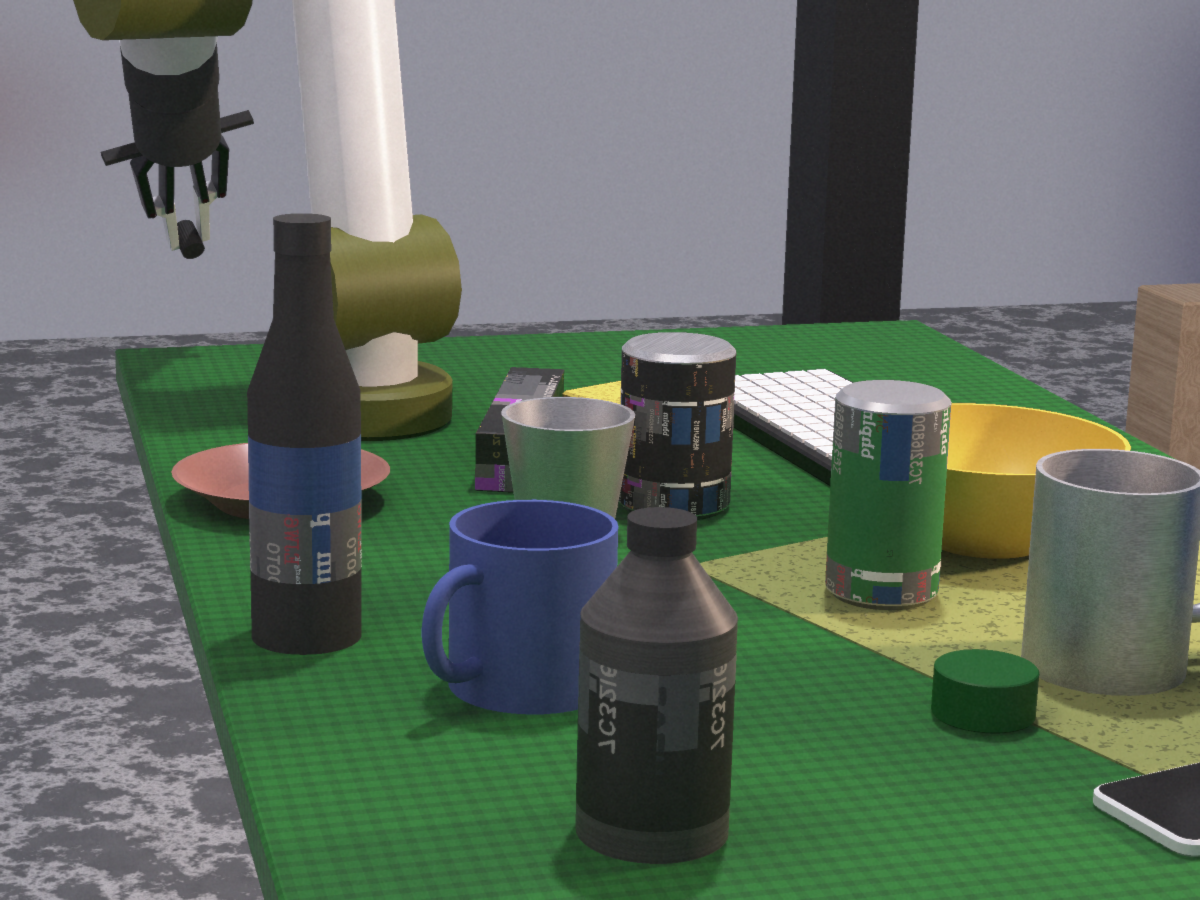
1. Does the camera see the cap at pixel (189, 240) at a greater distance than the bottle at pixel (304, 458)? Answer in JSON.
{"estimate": true}
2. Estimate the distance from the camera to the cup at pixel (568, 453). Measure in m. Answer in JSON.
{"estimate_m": 1.38}
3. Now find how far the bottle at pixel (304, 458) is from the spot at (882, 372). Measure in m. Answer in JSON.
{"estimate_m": 0.79}
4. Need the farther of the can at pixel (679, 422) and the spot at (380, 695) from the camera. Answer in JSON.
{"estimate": "can at pixel (679, 422)"}
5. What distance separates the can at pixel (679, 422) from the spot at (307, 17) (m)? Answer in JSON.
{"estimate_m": 0.42}
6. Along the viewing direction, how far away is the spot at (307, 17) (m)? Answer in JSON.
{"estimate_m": 1.60}
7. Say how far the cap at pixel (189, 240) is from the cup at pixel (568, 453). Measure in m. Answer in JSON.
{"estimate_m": 0.63}
